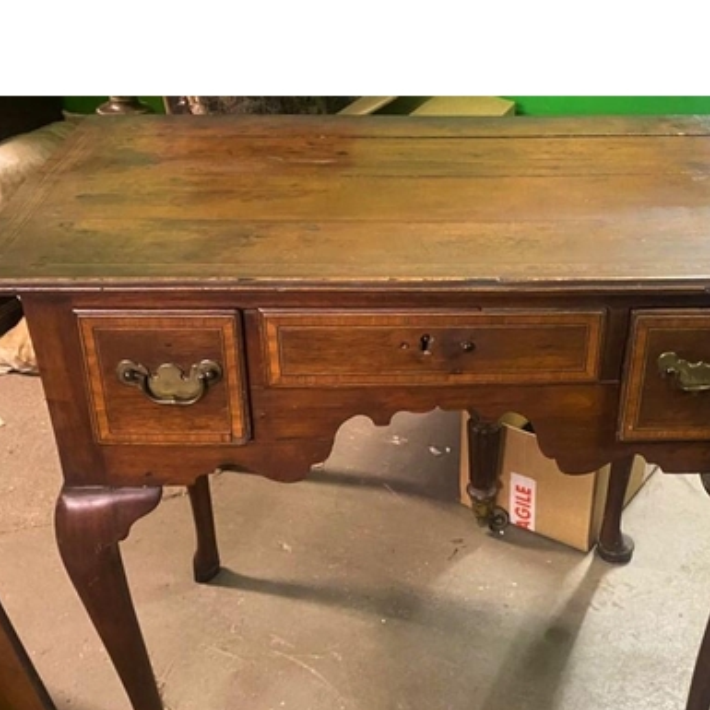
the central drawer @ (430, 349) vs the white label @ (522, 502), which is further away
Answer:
My answer is the white label.
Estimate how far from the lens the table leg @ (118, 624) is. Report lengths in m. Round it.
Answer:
Maybe 1.60 metres.
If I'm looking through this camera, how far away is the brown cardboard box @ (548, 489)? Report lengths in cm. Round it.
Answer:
The brown cardboard box @ (548, 489) sits about 213 centimetres away.
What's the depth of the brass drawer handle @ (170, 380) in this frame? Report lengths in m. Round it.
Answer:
Looks like 1.46 metres.
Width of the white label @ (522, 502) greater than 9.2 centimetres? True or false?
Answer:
false
